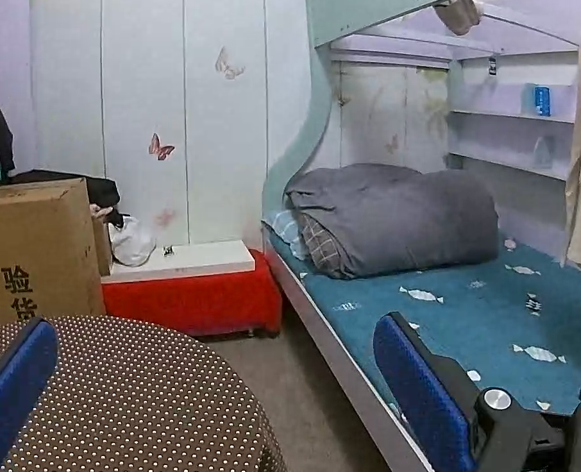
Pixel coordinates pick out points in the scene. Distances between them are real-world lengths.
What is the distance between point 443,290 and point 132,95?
61.94 inches

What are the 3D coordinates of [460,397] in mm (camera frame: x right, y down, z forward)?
(41, 37, 81)

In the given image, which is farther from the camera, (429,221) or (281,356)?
(281,356)

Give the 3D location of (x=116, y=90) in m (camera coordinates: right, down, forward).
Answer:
(-0.794, -0.681, 1.621)

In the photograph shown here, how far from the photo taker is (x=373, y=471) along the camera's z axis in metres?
1.07

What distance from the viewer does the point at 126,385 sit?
48.0 centimetres

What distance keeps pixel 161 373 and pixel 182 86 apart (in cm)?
153.1

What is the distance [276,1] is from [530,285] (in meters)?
1.71

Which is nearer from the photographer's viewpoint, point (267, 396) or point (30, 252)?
point (30, 252)

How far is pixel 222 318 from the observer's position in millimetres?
1718

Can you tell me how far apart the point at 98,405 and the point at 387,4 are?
1315 millimetres

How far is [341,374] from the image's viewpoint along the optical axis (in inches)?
44.11

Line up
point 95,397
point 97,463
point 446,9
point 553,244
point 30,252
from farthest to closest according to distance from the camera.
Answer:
point 553,244 → point 30,252 → point 446,9 → point 95,397 → point 97,463

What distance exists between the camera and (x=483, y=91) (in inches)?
74.05

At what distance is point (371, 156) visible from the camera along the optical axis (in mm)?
2081

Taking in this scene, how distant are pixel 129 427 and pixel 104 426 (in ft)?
0.10

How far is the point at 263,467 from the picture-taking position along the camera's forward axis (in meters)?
0.40

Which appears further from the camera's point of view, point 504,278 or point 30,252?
point 504,278

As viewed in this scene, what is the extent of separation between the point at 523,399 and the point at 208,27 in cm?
188.7

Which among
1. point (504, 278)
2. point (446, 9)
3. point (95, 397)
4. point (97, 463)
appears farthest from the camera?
point (504, 278)

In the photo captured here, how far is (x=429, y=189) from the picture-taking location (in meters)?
1.60

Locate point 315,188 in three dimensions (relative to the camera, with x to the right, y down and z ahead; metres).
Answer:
(0.117, -0.216, 1.795)

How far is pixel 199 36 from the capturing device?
1.66 m
